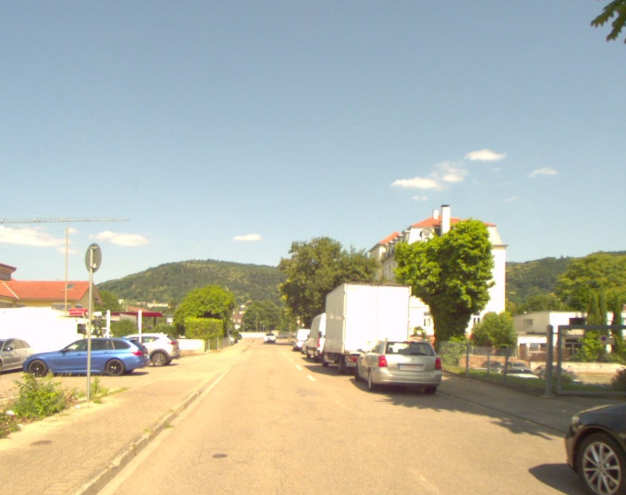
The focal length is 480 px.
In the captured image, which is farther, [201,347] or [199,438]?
[201,347]

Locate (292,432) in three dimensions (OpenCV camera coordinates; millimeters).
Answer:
(-390, 3409, 8418)

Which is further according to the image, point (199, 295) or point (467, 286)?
point (199, 295)

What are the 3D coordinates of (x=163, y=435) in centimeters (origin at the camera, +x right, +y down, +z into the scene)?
(-248, 306, 726)

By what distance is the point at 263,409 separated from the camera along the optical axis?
1115 centimetres

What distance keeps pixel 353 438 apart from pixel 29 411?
17.9ft

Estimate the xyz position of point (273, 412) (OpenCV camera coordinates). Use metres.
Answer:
(-0.86, 3.45, 9.61)

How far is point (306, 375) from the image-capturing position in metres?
21.3

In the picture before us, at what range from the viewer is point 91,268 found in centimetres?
917

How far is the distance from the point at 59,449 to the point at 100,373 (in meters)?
11.2

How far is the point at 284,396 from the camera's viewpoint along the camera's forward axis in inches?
537

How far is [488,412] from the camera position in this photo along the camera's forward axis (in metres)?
12.0

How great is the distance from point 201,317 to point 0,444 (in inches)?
1392

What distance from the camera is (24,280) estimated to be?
49.2 metres

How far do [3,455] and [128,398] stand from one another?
5645mm

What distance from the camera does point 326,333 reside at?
66.8ft

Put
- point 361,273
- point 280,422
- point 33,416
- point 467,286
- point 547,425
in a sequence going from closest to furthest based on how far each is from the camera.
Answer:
1. point 33,416
2. point 280,422
3. point 547,425
4. point 467,286
5. point 361,273

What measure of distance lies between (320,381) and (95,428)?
12.5 metres

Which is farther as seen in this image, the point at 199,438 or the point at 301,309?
the point at 301,309

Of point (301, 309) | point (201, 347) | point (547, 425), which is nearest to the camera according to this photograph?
point (547, 425)

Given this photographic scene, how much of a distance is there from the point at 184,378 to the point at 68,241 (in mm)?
10003

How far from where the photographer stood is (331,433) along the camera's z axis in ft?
27.4

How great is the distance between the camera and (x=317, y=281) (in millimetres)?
53454
